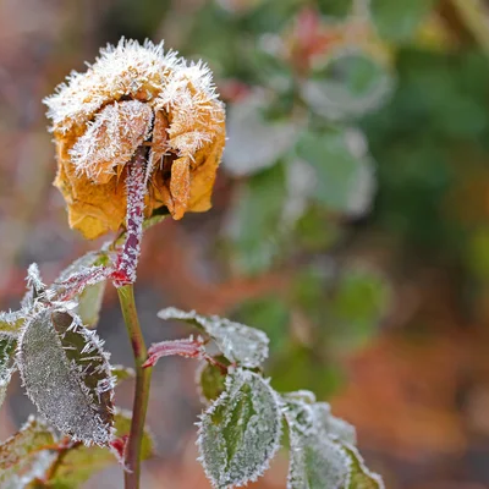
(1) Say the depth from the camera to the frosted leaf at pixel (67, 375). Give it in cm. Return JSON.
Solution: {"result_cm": 30.5}
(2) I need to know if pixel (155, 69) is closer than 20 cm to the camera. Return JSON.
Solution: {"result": false}
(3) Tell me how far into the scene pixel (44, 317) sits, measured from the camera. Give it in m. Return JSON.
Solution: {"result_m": 0.307}
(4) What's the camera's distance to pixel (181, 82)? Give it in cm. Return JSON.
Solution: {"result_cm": 32.1}
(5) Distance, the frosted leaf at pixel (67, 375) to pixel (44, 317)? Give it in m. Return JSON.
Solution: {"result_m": 0.016}
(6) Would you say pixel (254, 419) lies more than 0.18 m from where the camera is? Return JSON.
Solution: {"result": true}
